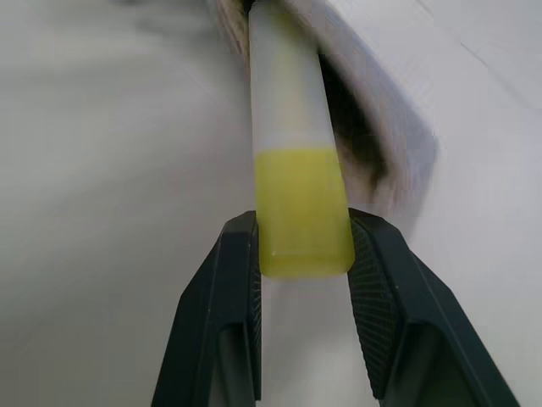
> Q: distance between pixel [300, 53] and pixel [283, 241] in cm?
The estimated distance from pixel [283, 241] to pixel [300, 53] is 7.3 centimetres.
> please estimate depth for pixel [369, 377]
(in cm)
Measured from the camera, pixel [369, 377] is 7.3 centimetres away.
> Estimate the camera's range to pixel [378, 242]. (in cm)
Seen from the camera, pixel [378, 242] lies at a depth of 7.2 centimetres.
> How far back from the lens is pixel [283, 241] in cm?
The depth of pixel [283, 241] is 8.3 centimetres.
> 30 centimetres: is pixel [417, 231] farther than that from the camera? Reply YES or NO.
NO.
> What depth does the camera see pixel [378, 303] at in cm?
Seen from the camera, pixel [378, 303] lies at a depth of 6.7 centimetres.
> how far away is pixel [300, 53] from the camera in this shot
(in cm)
Pixel [300, 53] lies at roughly 11.9 centimetres from the camera.
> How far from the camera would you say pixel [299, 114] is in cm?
The distance from the camera to pixel [299, 114] is 10.4 centimetres.
